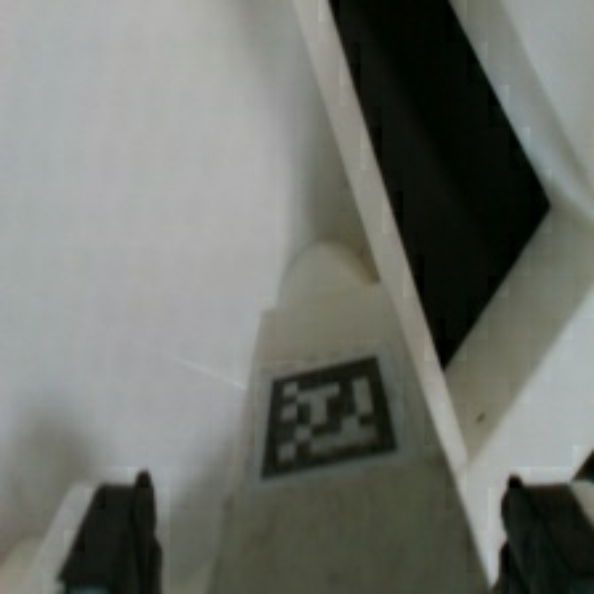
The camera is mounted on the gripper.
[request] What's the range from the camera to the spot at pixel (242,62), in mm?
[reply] I'd estimate 120 mm.
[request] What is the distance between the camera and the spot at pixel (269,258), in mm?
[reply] It's about 129 mm away.
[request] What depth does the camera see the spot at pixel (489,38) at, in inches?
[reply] It's roughly 4.2 in from the lens.
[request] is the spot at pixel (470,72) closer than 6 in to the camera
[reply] Yes
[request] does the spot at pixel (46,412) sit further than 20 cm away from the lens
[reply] No
